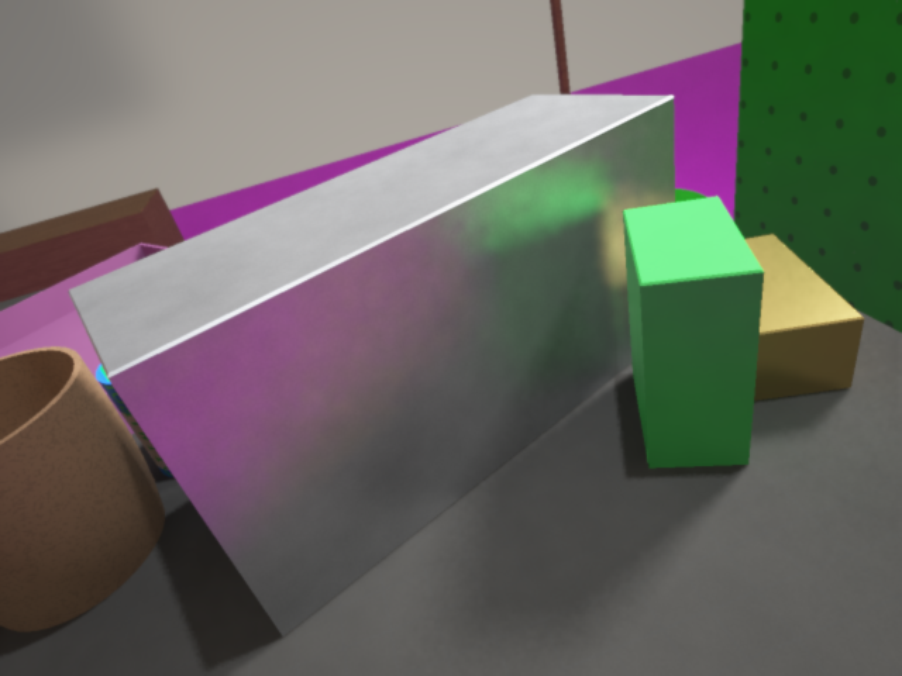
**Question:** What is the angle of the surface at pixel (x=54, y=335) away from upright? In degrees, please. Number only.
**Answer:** 90

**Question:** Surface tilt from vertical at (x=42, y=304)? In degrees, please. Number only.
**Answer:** 0

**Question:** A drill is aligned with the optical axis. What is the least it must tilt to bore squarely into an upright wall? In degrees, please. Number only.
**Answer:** 32

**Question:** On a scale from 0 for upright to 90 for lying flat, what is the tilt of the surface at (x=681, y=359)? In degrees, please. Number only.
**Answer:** 0

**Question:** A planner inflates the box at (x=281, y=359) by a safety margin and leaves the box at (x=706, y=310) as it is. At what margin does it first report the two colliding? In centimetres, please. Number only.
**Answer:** 0.5

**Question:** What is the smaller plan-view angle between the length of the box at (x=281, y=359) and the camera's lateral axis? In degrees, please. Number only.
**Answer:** 38

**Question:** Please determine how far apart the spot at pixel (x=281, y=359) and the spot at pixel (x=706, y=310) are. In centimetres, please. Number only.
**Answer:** 14.6

